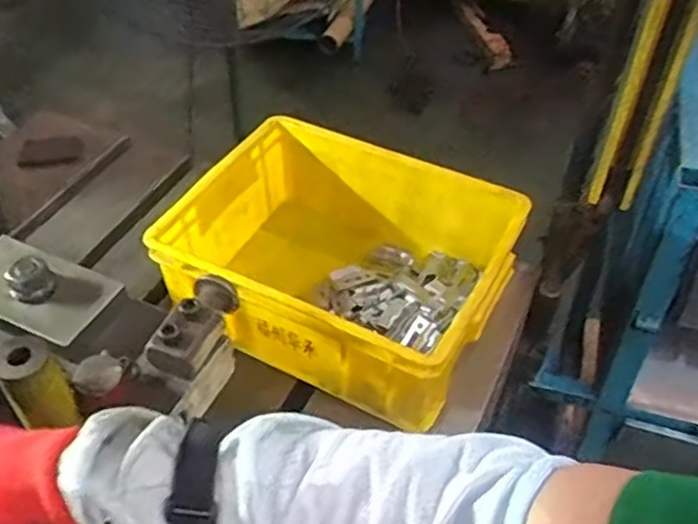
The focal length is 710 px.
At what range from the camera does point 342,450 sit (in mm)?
383

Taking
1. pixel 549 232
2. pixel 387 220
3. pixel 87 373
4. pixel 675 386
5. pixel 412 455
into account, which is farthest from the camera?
pixel 675 386

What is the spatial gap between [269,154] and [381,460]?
0.61 m

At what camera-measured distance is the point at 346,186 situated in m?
0.93

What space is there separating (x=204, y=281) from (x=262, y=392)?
0.776 feet

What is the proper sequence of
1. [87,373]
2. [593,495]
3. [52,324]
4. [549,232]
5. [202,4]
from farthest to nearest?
[202,4] → [549,232] → [52,324] → [87,373] → [593,495]

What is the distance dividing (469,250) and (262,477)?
542mm

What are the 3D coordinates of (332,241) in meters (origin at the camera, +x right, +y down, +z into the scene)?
(-0.023, -0.028, 0.976)

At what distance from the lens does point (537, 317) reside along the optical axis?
912mm

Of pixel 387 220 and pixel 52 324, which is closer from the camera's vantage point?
pixel 52 324

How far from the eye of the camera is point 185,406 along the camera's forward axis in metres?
0.60

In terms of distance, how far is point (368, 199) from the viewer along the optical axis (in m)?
0.90

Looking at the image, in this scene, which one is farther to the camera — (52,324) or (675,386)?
(675,386)

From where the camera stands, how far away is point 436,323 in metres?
0.73

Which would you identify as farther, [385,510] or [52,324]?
[52,324]

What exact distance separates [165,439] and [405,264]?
535 mm

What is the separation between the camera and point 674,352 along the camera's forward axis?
3.830 ft

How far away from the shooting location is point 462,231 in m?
0.85

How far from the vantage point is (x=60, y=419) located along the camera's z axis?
544 millimetres

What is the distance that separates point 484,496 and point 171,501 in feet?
0.53

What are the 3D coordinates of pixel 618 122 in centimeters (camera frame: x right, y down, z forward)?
(31.0, -16.0, 82.0)

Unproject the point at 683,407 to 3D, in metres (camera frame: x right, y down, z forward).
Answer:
(0.505, 0.219, 1.076)

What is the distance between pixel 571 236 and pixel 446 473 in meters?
0.71
